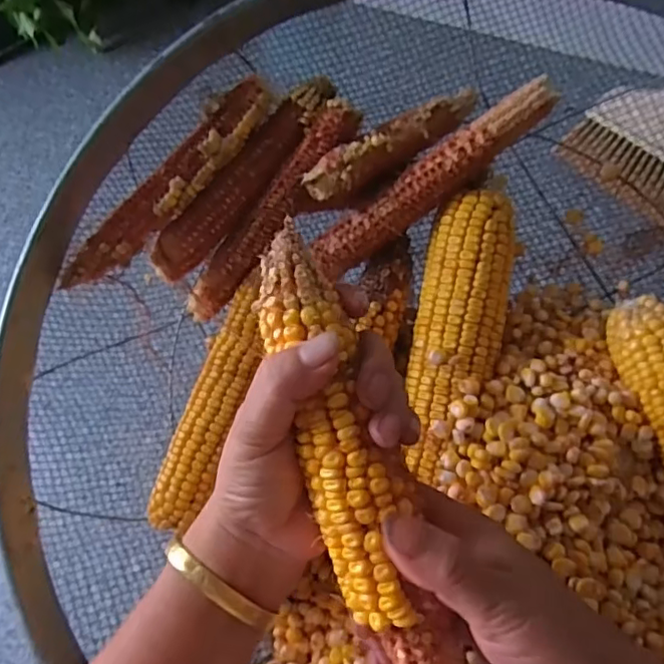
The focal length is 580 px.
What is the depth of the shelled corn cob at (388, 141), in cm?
37.4
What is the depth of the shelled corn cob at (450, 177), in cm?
36.5
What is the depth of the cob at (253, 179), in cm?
38.2
